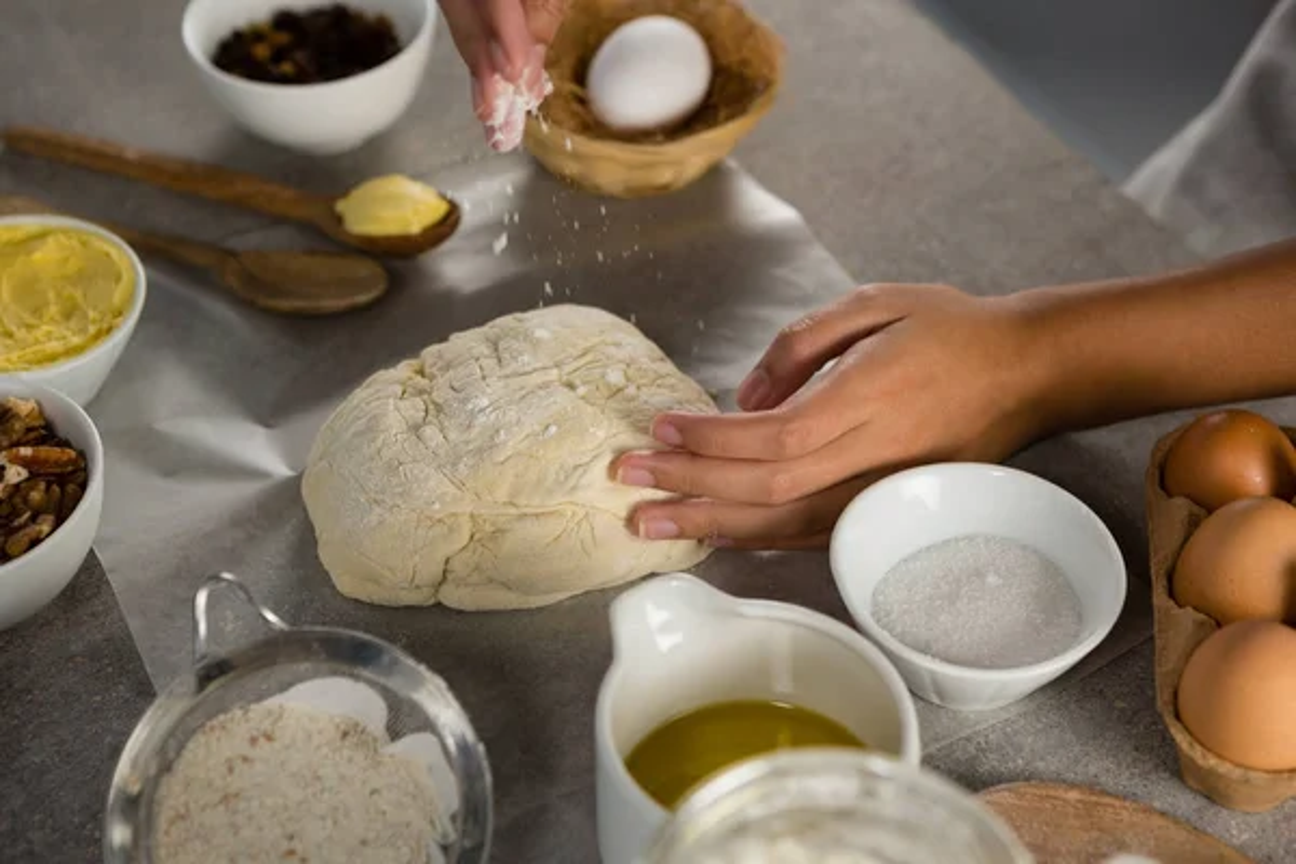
[request] Need depth of the small white bowl at pixel [964, 515] from the camera.
[reply] 78.3 cm.
[request] How long is the butter pat at pixel [392, 208] at its longest point?
[reply] 4.6 cm.
[request] Quick one: depth of the white egg at pixel [649, 74]?
[reply] 91.3 cm.
[request] The white egg at pixel [649, 74] — how wide is it in reality?
[reply] 4.5 cm.
[request] Jaw opening for the small white bowl at pixel [964, 515]?
[reply] 10.3 cm.
[request] I'd like the distance from the camera to the butter pat at pixel [392, 208].
[reply] 92.7 cm.
